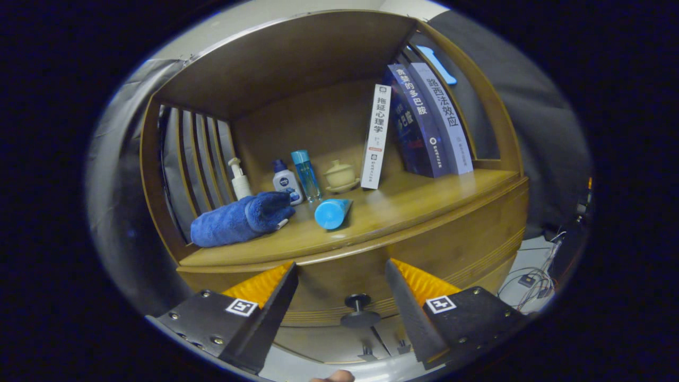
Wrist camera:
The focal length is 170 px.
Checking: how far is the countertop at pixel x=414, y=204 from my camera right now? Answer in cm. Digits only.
18.2

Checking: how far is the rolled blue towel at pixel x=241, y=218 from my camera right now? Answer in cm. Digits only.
20.0

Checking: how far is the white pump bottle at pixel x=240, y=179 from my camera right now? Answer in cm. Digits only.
38.4

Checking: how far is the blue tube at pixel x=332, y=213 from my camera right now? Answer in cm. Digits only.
17.2

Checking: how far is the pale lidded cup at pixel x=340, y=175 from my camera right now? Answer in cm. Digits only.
38.3

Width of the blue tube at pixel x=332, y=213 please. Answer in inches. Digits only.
1.1

